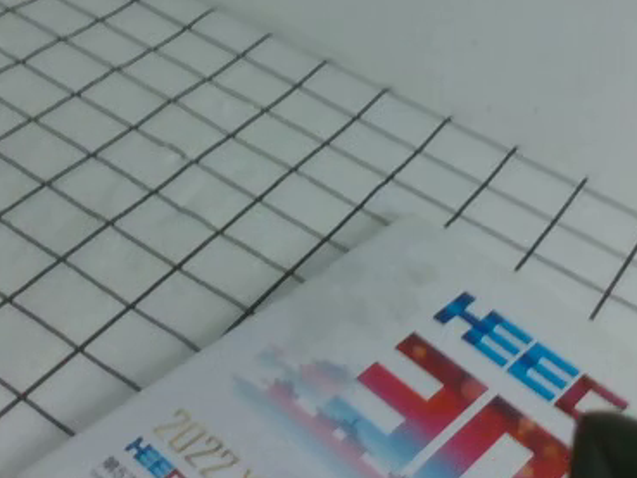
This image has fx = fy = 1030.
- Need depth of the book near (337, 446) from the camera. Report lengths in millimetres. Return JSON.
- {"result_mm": 477}
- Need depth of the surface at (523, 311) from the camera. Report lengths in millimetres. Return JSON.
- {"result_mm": 575}
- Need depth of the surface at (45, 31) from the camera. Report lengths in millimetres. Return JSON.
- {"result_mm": 700}
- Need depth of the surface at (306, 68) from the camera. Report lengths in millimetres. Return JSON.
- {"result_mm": 731}
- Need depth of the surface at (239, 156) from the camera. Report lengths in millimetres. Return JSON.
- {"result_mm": 643}
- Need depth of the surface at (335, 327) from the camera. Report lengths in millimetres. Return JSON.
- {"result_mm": 533}
